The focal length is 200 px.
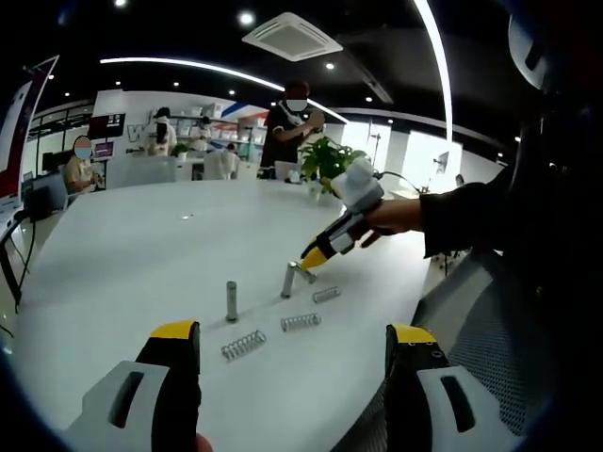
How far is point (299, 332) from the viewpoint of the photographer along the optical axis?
0.756ft

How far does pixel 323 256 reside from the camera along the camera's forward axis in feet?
1.066

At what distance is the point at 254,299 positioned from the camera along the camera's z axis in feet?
0.900

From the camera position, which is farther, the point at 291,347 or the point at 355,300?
the point at 355,300

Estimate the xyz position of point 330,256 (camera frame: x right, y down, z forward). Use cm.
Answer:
(5.2, 3.8, 32.4)

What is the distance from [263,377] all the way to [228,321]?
89 mm

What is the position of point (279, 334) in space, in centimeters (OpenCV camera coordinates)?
(-2.4, 12.5, 22.3)

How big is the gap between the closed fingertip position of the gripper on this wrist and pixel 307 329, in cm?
14.0

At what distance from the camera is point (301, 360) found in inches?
7.54

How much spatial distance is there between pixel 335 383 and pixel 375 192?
0.265 m

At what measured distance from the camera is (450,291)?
0.877 feet

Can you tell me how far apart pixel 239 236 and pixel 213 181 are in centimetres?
84.9

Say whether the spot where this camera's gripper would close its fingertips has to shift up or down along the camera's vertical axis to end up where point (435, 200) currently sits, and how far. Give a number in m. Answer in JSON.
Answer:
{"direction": "up", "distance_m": 0.112}

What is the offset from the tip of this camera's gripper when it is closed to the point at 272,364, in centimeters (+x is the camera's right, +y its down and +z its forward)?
(-3.1, 8.3, 6.4)

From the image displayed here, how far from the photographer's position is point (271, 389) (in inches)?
5.94

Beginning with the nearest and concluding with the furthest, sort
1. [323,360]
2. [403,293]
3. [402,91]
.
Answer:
1. [323,360]
2. [403,293]
3. [402,91]

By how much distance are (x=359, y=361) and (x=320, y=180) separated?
2.774ft

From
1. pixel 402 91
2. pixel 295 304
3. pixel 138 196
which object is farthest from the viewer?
pixel 402 91

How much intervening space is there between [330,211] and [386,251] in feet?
1.243

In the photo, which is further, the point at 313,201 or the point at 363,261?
the point at 313,201

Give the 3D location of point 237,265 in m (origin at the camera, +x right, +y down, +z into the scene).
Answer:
(-0.111, 0.058, 0.350)

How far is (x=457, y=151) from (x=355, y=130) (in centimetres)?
315.1

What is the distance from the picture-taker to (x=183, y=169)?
2576 mm

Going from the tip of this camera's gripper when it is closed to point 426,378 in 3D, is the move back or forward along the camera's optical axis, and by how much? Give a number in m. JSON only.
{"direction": "back", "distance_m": 0.066}

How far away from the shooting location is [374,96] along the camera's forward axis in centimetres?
381.6

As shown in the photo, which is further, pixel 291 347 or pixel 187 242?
pixel 187 242

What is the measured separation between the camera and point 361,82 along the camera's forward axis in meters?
3.335
